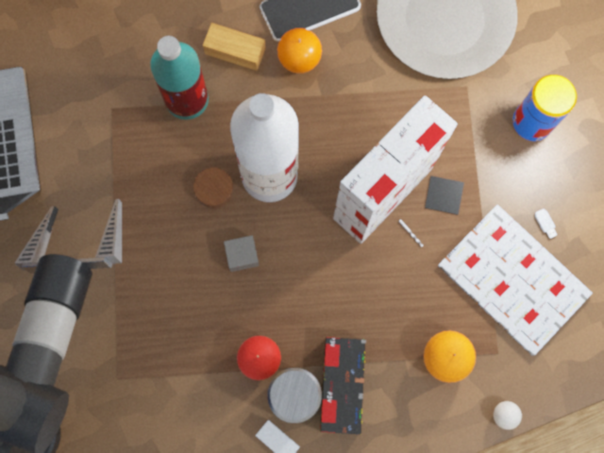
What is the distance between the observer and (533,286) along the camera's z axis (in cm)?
129.4

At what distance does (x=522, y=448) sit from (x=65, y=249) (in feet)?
3.60

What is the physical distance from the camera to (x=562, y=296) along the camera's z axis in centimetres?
129.1

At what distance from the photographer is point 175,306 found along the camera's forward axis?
1294 mm

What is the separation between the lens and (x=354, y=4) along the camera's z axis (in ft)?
4.57

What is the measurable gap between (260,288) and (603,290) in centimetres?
52.7

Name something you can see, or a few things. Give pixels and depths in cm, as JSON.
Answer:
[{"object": "can", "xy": [545, 108], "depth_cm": 123.8}]

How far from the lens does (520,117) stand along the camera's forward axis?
131.5 centimetres

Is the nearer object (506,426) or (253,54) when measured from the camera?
(506,426)

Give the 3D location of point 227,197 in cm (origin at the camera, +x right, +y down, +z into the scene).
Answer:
(-11.4, -4.4, 130.8)

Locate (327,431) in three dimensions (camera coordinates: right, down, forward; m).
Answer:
(0.037, 0.294, 1.219)

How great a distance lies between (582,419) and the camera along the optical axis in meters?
1.87

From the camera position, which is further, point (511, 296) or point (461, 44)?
point (461, 44)

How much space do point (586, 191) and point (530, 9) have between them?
0.32 metres

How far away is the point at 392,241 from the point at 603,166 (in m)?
0.36

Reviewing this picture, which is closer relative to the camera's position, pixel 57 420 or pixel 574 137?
pixel 57 420

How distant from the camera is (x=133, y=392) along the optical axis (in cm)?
126.7

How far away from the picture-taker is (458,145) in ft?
4.43
